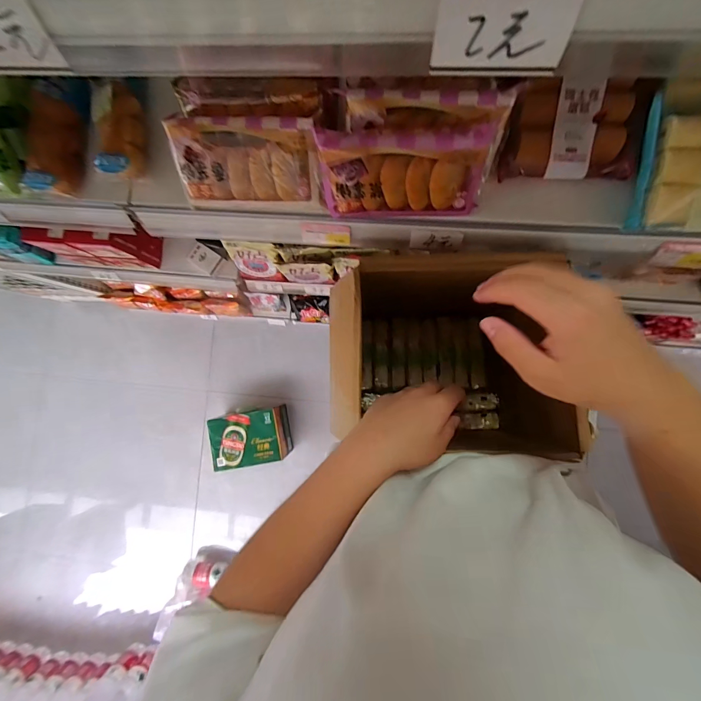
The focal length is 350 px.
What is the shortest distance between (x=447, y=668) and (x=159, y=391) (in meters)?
1.976

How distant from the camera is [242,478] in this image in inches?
58.58

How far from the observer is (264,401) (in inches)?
57.16

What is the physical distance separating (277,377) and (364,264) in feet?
3.617

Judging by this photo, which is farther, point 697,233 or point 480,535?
point 697,233

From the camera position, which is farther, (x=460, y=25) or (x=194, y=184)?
(x=194, y=184)

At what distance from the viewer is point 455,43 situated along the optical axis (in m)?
0.189

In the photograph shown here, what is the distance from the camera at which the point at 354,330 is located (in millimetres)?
431

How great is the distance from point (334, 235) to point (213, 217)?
17.5cm

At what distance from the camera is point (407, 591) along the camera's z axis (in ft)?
0.710

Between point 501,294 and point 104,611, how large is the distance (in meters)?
2.343

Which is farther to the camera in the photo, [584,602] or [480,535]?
[480,535]

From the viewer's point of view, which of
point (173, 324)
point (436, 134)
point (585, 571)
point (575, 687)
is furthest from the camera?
point (173, 324)

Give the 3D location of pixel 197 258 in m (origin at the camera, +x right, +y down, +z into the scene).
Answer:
(-0.381, -0.230, 0.866)

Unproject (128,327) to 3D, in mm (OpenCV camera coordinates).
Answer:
(-1037, -109, 1622)

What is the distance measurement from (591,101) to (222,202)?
0.452m

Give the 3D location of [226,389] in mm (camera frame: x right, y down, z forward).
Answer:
(-533, 166, 1490)

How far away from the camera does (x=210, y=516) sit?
1.479 metres

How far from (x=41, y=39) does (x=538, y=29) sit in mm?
283

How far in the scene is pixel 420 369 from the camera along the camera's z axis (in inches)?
27.89

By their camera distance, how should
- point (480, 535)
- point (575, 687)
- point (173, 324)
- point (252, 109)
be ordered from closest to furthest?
point (575, 687) < point (480, 535) < point (252, 109) < point (173, 324)

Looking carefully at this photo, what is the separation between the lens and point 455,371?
0.700 meters

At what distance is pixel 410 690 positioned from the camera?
189 millimetres
